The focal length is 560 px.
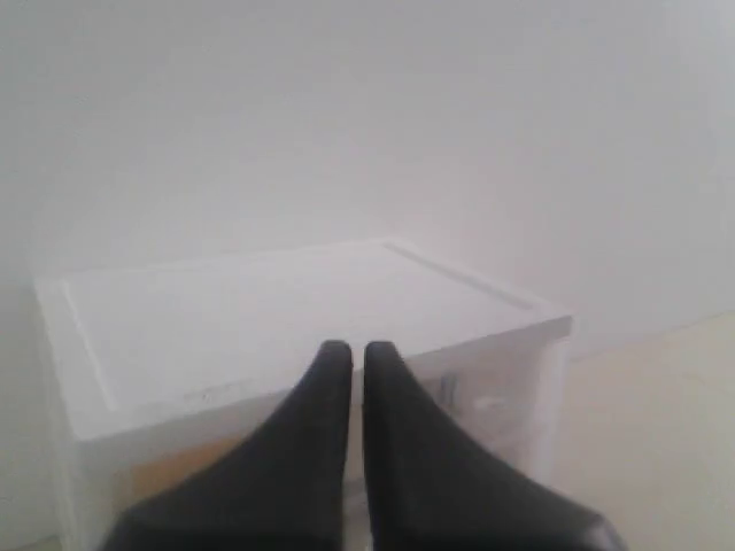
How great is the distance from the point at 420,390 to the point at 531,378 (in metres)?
0.389

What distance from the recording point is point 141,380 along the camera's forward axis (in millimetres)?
333

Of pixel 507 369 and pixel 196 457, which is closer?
pixel 196 457

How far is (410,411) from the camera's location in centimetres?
8.5

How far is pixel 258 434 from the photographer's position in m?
0.076

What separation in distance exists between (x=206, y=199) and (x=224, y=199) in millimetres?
16

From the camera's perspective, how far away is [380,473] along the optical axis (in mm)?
76

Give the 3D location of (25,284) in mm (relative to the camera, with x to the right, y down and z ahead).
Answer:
(-260, 26, 437)

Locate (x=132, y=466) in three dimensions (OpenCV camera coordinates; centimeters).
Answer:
(-11.4, 10.6, 28.0)

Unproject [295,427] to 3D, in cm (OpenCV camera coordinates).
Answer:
(-1.0, 2.5, 7.9)

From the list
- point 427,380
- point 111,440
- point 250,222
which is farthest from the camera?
point 250,222

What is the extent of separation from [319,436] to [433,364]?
1.036ft

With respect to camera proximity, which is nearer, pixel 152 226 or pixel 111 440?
pixel 111 440

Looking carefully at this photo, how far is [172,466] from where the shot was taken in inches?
12.02

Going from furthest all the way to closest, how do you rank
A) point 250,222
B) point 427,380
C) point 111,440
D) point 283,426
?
point 250,222, point 427,380, point 111,440, point 283,426

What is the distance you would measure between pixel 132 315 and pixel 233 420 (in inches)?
6.19

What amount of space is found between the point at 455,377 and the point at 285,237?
22.5 centimetres

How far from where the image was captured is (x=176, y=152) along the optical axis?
0.469 m

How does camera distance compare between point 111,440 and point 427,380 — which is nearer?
point 111,440

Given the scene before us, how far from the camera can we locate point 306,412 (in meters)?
0.084

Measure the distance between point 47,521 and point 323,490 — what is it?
547 mm

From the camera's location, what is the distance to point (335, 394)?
0.298 ft

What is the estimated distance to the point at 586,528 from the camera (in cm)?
5.2
